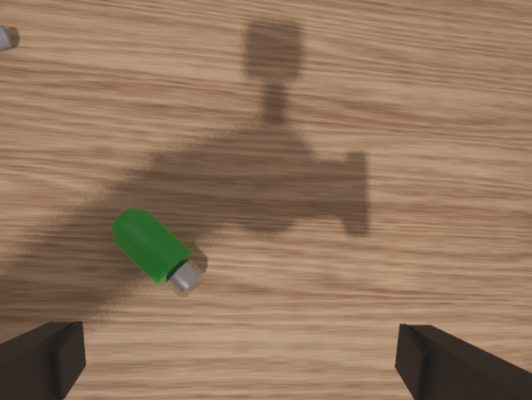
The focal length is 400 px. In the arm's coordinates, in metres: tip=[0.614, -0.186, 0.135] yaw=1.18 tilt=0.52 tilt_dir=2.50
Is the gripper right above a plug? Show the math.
Plug: at (156, 251)
Spot straight below the gripper: (215, 335)
Error right in the image ≈ -0.031 m
Error up in the image ≈ 0.038 m
Image right, in the arm's axes = (cos(yaw), sin(yaw)) = (cos(1.18), sin(1.18)) = (0.381, 0.925)
Image up, in the arm's axes = (-sin(yaw), cos(yaw)) = (-0.925, 0.381)
Move = error right × image right + error up × image up = -0.031 × (0.381, 0.925) + 0.038 × (-0.925, 0.381) = (-0.047, -0.014) m
New position = tip + move = (0.614, -0.186) + (-0.047, -0.014) = (0.567, -0.200) m
Length of the move = √((-0.047)² + (-0.014)²) = 0.049 m
Lined up (within 0.02 m)? 0.049 ≥ 0.02, so no
